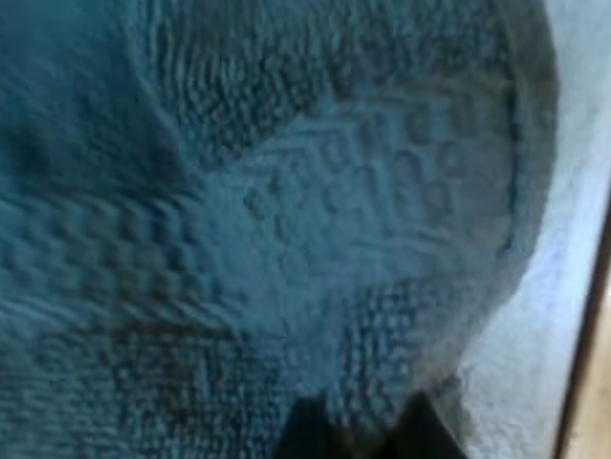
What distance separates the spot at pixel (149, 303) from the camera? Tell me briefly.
About 13.8 cm from the camera.
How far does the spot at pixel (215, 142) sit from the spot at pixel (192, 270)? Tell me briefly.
Just about 2.2 cm.
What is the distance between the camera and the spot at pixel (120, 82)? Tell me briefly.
13.6 cm.
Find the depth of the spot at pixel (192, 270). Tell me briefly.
Around 13.6 cm.
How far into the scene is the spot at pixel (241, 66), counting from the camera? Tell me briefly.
Roughly 12.9 cm from the viewpoint.
